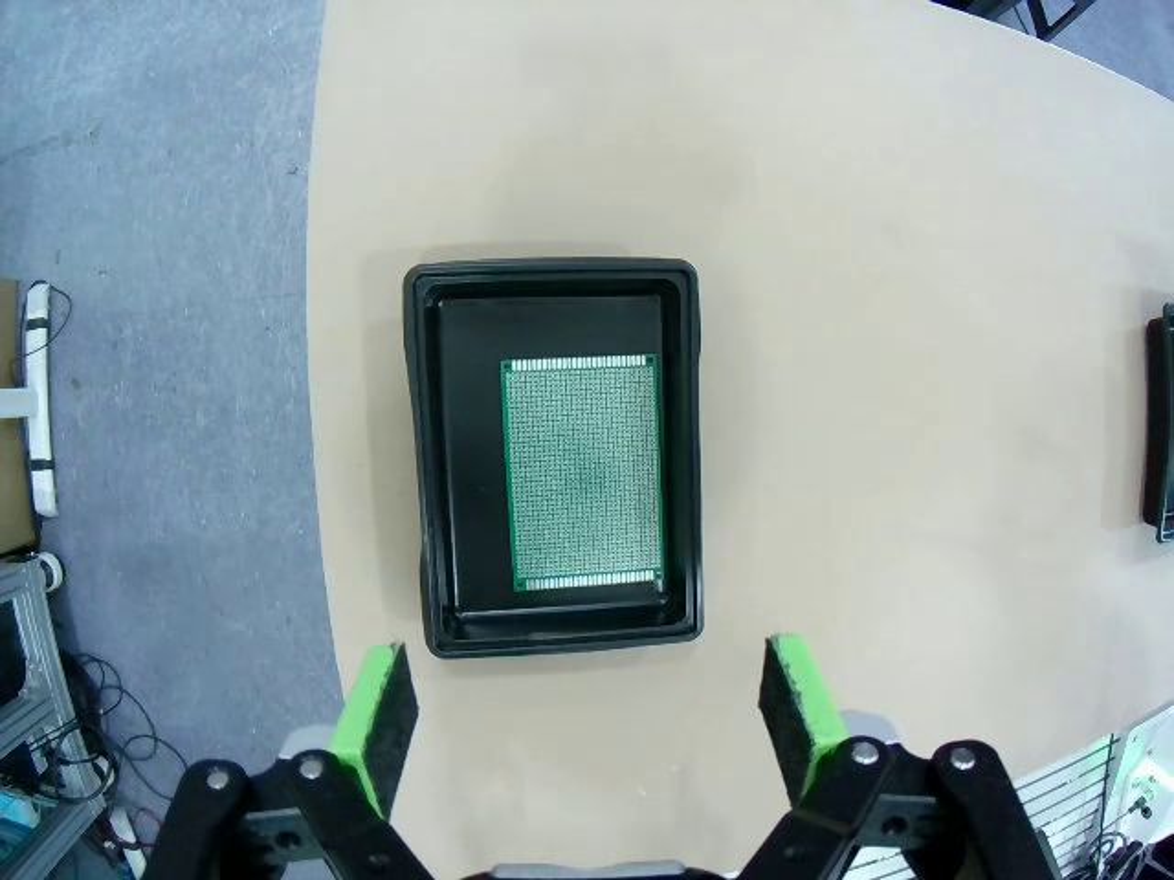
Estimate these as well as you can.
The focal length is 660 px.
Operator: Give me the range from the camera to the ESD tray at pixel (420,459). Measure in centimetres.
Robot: 29.9cm
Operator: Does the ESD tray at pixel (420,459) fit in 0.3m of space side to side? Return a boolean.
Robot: true
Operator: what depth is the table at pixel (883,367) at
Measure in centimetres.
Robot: 35.9cm
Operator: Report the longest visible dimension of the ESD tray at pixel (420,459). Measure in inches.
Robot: 7.5in
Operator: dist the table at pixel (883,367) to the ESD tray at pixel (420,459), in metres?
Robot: 0.262m
